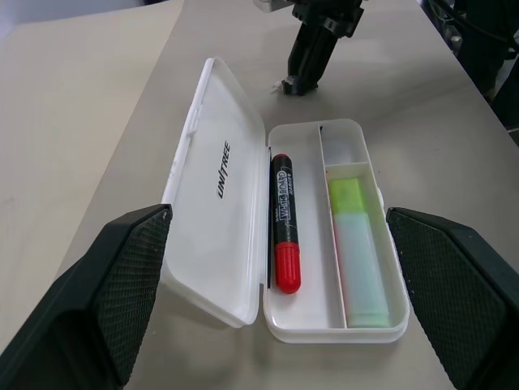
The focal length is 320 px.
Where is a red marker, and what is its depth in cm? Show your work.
Pixel: (284, 223)
Opposite edges: (271, 224), (296, 223)
Size in the image = √((296 - 271)² + (224 - 223)²) = 25 px
Physical size ≈ 1.8 cm
Depth = focal length × physical size / size in the image = 320 × 1.8 / 25 = 23.0 cm
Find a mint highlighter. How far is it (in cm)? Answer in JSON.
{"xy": [354, 243], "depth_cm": 22.2}
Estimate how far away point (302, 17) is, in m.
0.28
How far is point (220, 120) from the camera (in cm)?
22.6
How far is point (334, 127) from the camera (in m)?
0.29
